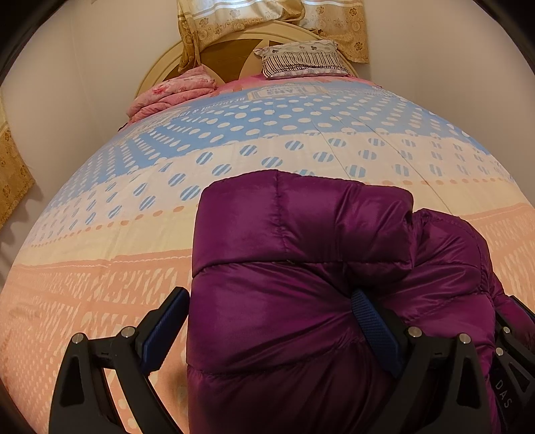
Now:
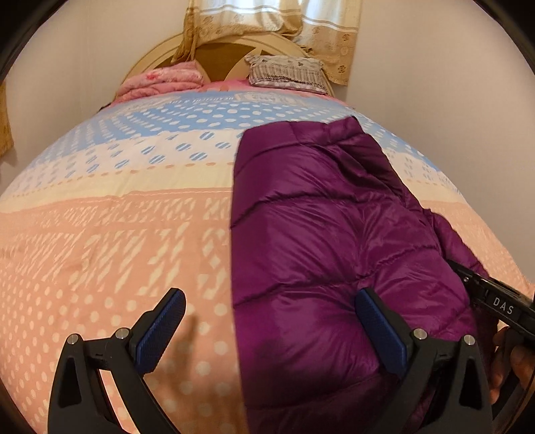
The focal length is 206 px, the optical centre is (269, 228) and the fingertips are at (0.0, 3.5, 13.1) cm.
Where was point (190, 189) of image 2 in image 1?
[173, 253]
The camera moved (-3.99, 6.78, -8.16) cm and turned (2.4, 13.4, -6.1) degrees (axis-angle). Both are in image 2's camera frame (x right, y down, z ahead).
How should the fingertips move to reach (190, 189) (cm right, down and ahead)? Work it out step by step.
Same point in image 1: (173, 253)
Lens distortion: small
Without the rotation = (173, 253) rotated by (-2.4, -13.4, 6.1) degrees = (102, 252)
Disparity in x = 102 - 190 = -88 px
Pixels from centre = 102 - 269 = -167 px
Depth = (focal length × move right - pixels from centre × move ahead) / disparity = (206 × (-3.99) - (-167) × (-8.16)) / (-88) = (-821.94 - 1362.72) / (-88) = -2184.66 / (-88) = 24.8 cm
Right of the camera ≈ -10.1 cm
Down from the camera ≈ -5.1 cm
Offset = (right, down, depth) - fingertips = (-10.1, -5.1, 24.8) - (0.0, 3.5, 13.1) = (-10.1, -8.6, 11.7) cm
Would closing now pinch that exact spot? no
